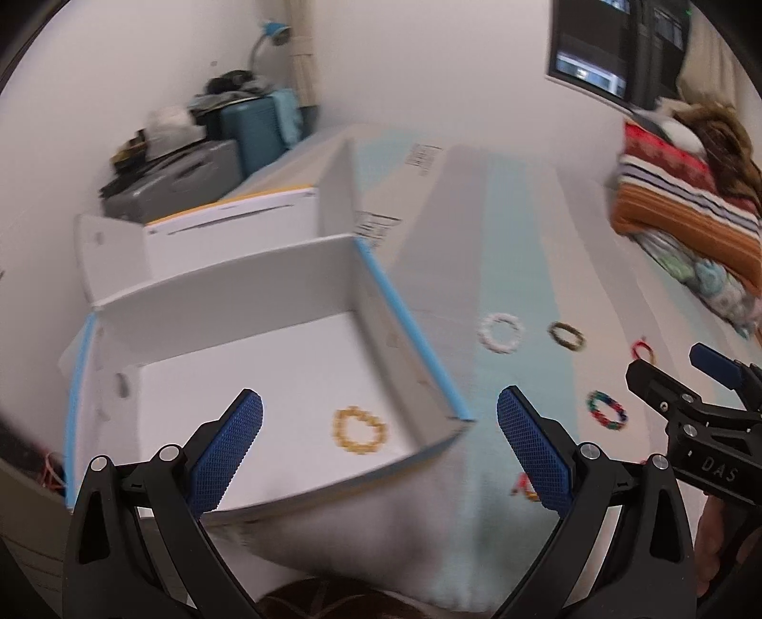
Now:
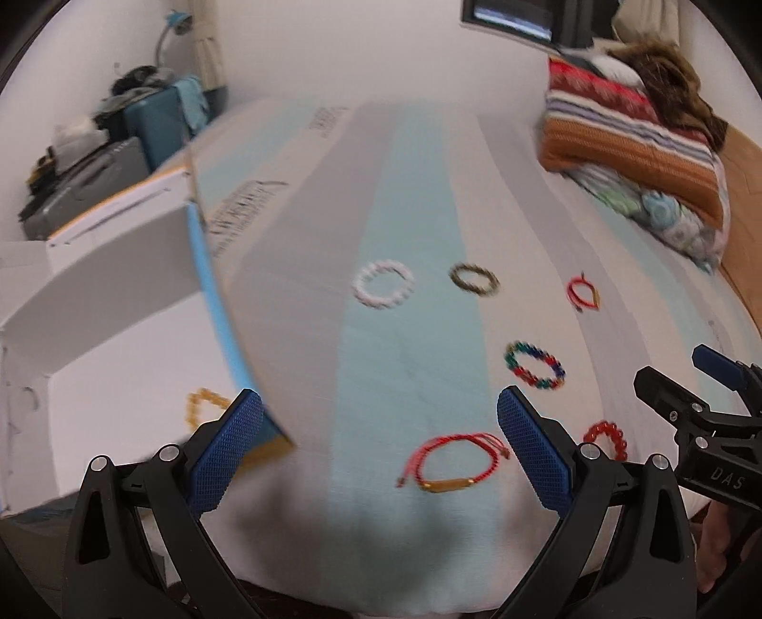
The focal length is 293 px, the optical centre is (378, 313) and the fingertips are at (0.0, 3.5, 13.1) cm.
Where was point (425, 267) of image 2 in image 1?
[531, 322]
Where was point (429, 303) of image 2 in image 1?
[536, 353]
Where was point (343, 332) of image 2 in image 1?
[474, 370]
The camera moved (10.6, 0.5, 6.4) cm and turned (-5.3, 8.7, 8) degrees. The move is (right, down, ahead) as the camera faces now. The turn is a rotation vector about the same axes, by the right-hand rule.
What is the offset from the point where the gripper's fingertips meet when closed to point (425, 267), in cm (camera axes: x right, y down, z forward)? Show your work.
In image 1: (531, 322)
Lens distortion: too large to triangulate
Estimated depth ≈ 36.9 cm
Right of the camera = (x - centre x) · depth / focal length = (425 - 378) · 36.9 / 293 = 5.9 cm
Down from the camera = (y - centre y) · depth / focal length = (267 - 313) · 36.9 / 293 = -5.8 cm
Offset = (right, down, depth) - fingertips = (5.9, -5.8, 36.9) - (0.0, 3.5, 13.1) = (5.9, -9.3, 23.8) cm
Between the fingers? no
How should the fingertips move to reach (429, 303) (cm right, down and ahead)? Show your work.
In image 1: (536, 353)
Lens distortion: too large to triangulate
Estimated depth ≈ 32.8 cm
Right of the camera = (x - centre x) · depth / focal length = (429 - 378) · 32.8 / 293 = 5.7 cm
Down from the camera = (y - centre y) · depth / focal length = (303 - 313) · 32.8 / 293 = -1.1 cm
Offset = (right, down, depth) - fingertips = (5.7, -1.1, 32.8) - (0.0, 3.5, 13.1) = (5.7, -4.6, 19.7) cm
Between the fingers? no
